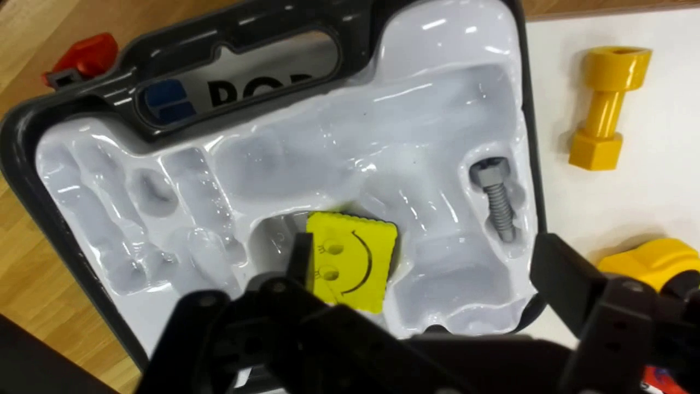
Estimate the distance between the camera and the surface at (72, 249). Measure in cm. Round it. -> Close to 23 cm.
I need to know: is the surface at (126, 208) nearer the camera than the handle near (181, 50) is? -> Nope
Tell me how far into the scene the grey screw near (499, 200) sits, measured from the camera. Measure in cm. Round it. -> The camera is 22 cm from the grey screw near (499, 200).
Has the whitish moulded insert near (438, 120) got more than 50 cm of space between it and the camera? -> Nope
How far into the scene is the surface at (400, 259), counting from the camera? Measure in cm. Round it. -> Looks like 24 cm.
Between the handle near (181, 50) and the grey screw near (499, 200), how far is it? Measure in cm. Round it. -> Somewhere around 18 cm.
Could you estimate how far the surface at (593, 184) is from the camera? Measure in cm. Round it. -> Maybe 27 cm.
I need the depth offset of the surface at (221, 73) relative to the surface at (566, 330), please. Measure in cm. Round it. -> Around -10 cm, I think.
